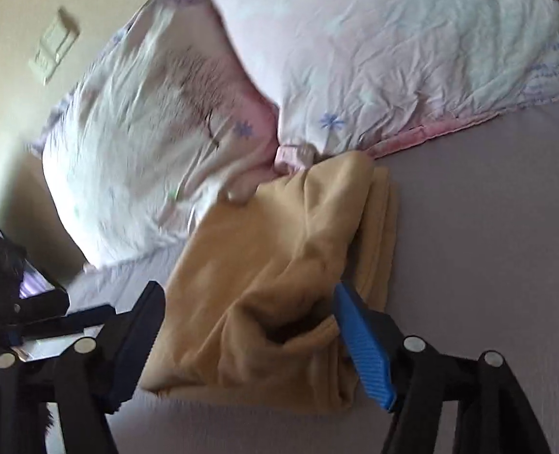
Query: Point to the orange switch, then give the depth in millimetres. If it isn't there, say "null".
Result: null
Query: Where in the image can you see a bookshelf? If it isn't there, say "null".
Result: null
